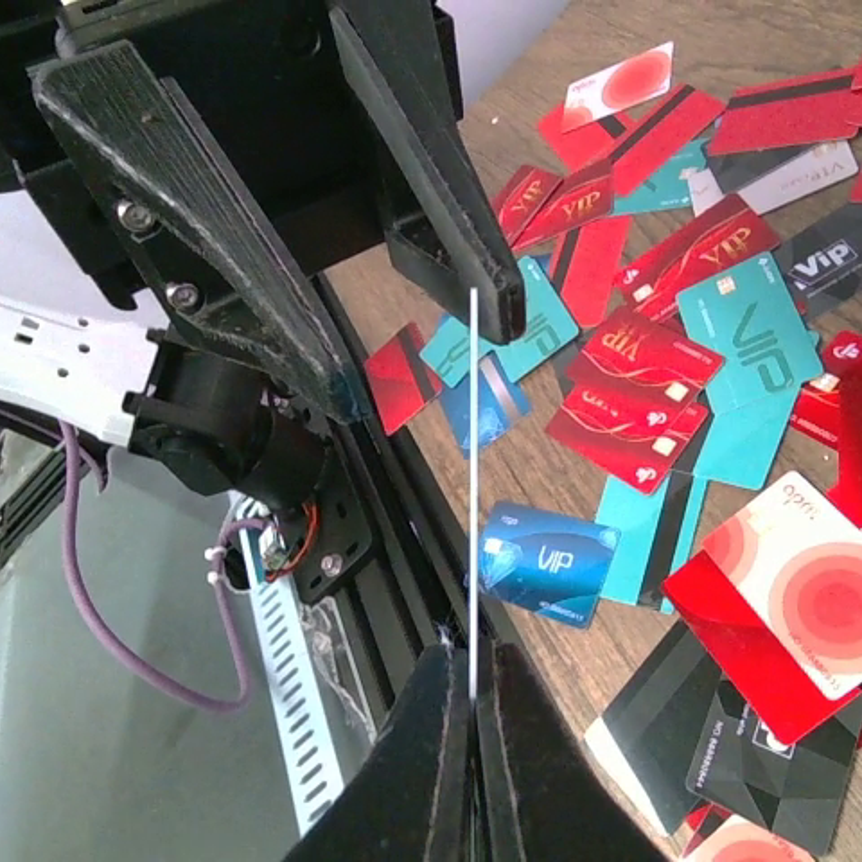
Query: If a tape measure were stretched from the blue credit card at (x=740, y=313) to the blue VIP card at (x=545, y=561), which way would it unroll in the image, left or right?
Result: left
Query: Once the picture is rotated 180 degrees, which would have the smaller top-origin y pixel value, the blue VIP card at (x=545, y=561) or the blue credit card at (x=740, y=313)?
Result: the blue VIP card
Query: Of the blue VIP card at (x=545, y=561) and the blue credit card at (x=740, y=313), how many sit further left in the photo than the blue credit card at (x=740, y=313): none or one?
Result: one
Query: If this picture were rotated 90 degrees clockwise, which of the blue VIP card at (x=545, y=561) or the blue credit card at (x=740, y=313) would be further left?
Result: the blue VIP card
